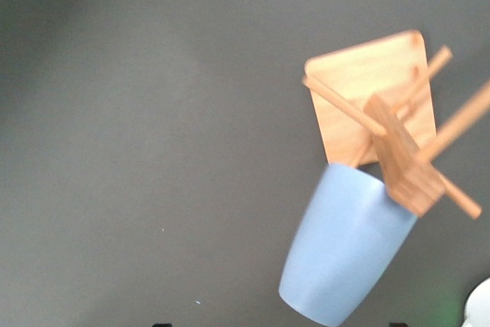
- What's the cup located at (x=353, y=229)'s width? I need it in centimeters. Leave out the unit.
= 6.8
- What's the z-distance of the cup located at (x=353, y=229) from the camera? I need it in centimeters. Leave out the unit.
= 24.1
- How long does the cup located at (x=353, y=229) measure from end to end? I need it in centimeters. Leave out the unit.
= 10.5
